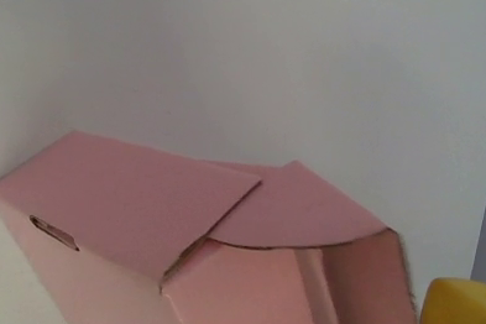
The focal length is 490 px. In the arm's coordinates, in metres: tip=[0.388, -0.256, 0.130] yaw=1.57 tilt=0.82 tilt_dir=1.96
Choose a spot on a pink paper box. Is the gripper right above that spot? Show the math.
Pink paper box: at (225, 291)
Going straight down, the gripper lands at: (147, 278)
Gap right in the picture ~ 0.016 m
Gap up in the picture ~ -0.006 m
Picture right, in the arm's axes = (cos(yaw), sin(yaw)) = (cos(1.57), sin(1.57)) = (0.001, 1.000)
Picture up, in the arm's axes = (-sin(yaw), cos(yaw)) = (-1.000, 0.001)
Move = gap right * picture right + gap up * picture up = 0.016 * (0.001, 1.000) + (-0.006) * (-1.000, 0.001) = (0.006, 0.016) m
Target = tip + move = (0.388, -0.256) + (0.006, 0.016) = (0.394, -0.240) m
Distance to move = sqrt(0.006**2 + 0.016**2) = 0.017 m
Lined up (within 0.02 m)? 0.017 < 0.02, so yes
